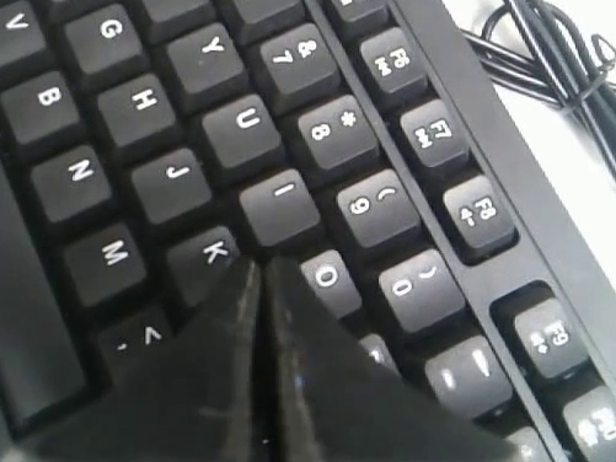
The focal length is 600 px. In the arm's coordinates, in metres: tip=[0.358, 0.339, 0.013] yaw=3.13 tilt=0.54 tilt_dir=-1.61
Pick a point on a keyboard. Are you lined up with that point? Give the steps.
Keyboard: at (130, 91)
Going straight down, the gripper lands at: (262, 333)
Offset right in the picture ≈ -0.030 m
Offset up in the picture ≈ 0.051 m
Picture right, in the arm's axes = (cos(yaw), sin(yaw)) = (cos(3.13), sin(3.13)) = (-1.000, 0.012)
Picture up, in the arm's axes = (-sin(yaw), cos(yaw)) = (-0.012, -1.000)
Move = offset right × picture right + offset up × picture up = -0.030 × (-1.000, 0.012) + 0.051 × (-0.012, -1.000) = (0.029, -0.051) m
Goal = tip + move = (0.358, 0.339) + (0.029, -0.051) = (0.387, 0.288) m
Length of the move = √(0.029² + (-0.051)²) = 0.059 m
Lined up (within 0.02 m)? 0.059 ≥ 0.02, so no
